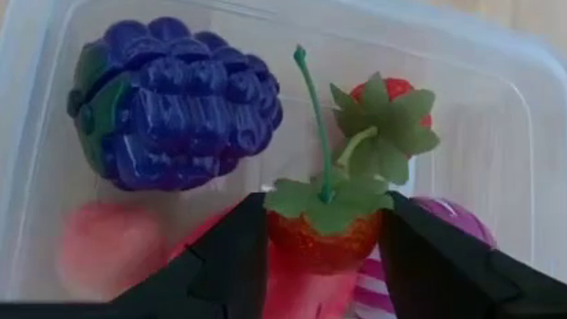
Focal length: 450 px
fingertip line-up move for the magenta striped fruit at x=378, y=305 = Right by 2.0 cm and down by 4.0 cm.
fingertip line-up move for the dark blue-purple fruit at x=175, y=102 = Left by 3.6 cm and up by 2.5 cm.
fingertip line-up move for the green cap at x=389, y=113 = Right by 2.6 cm and up by 1.0 cm.
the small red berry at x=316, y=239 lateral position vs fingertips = Left by 0.3 cm.
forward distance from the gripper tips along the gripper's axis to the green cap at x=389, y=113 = 4.6 cm.
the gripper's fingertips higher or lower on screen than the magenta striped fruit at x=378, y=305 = Higher.
